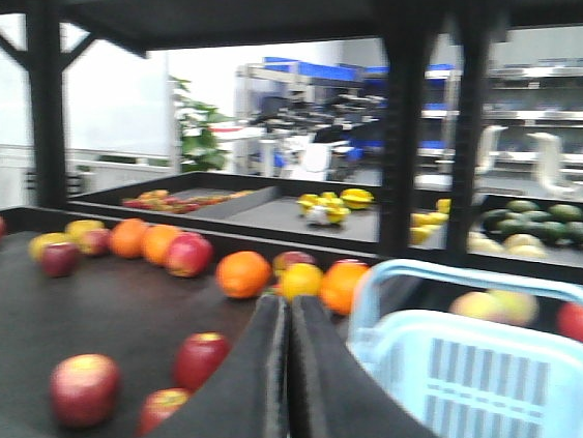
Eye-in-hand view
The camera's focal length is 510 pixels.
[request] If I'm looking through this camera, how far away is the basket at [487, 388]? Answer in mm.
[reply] 510
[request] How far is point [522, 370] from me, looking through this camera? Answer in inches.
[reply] 19.4
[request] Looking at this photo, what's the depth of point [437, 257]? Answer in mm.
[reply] 1051
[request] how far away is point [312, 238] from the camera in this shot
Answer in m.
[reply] 1.182
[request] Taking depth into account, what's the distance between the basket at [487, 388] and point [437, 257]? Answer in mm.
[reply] 558
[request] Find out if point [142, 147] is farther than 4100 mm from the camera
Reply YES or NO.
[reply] NO
